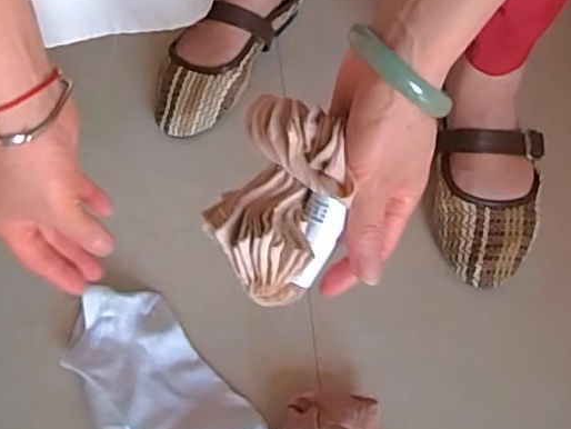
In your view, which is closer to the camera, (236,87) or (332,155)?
(332,155)

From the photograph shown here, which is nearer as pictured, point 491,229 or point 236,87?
point 491,229

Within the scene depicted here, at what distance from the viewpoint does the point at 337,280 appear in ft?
1.260

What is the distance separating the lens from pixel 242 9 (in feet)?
2.094

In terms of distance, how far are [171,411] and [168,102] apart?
0.301m

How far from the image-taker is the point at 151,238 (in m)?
0.588

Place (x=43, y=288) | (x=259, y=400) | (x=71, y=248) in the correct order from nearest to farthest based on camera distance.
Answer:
(x=71, y=248)
(x=259, y=400)
(x=43, y=288)

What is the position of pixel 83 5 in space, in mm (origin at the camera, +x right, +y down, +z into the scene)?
(-163, -169, 515)

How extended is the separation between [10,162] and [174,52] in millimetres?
342

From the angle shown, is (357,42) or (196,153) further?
(196,153)

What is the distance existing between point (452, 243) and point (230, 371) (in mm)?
215

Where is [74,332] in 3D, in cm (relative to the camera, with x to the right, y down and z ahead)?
(-17.5, 9.8, 54.2)

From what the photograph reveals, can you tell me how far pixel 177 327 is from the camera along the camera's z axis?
0.528m

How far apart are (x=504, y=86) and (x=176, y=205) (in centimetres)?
31.8

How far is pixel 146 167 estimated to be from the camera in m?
0.628

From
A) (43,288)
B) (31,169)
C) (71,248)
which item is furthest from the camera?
(43,288)

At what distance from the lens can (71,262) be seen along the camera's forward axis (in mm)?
453

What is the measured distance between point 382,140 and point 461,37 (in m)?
0.063

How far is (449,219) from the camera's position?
0.557m

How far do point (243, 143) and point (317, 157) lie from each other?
12.50 inches

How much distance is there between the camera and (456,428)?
53.0 cm

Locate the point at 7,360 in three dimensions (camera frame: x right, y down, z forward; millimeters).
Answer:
(-230, 120, 540)

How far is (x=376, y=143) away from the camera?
0.327 metres
